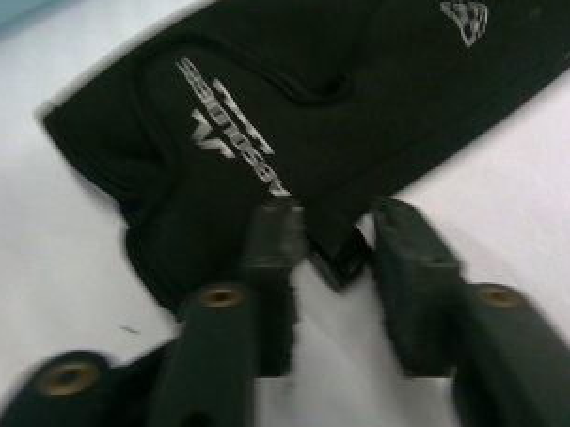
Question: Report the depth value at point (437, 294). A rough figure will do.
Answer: Approximately 7 centimeters

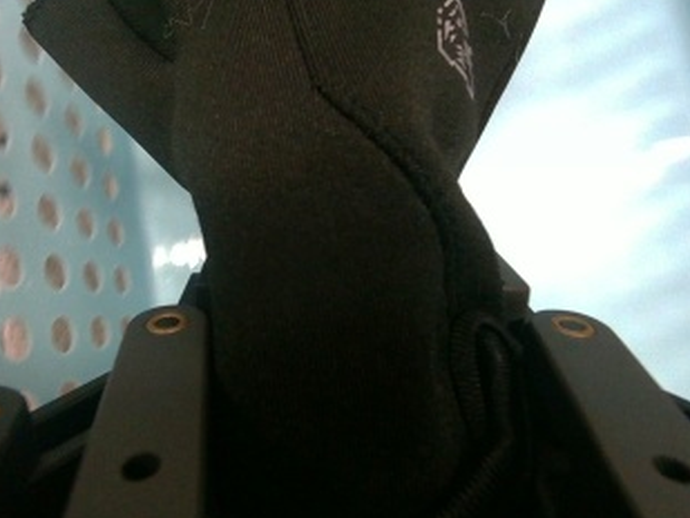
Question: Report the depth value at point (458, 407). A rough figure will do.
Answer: Approximately 7 centimeters

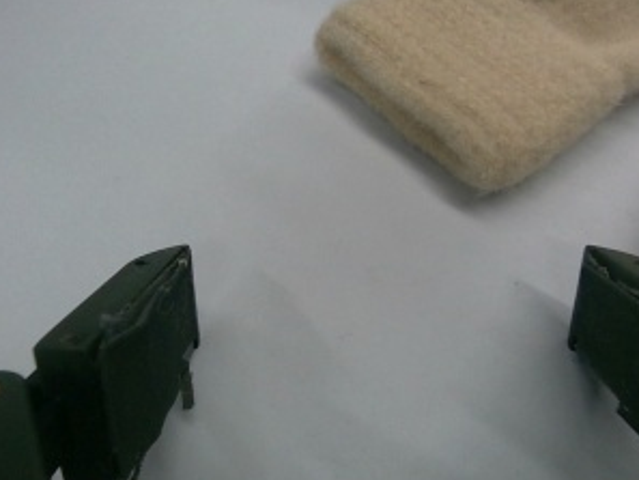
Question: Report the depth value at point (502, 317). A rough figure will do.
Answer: Approximately 10 centimeters

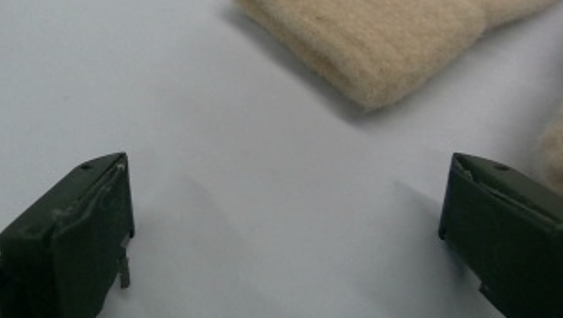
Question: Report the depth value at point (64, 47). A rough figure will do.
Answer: Approximately 13 centimeters

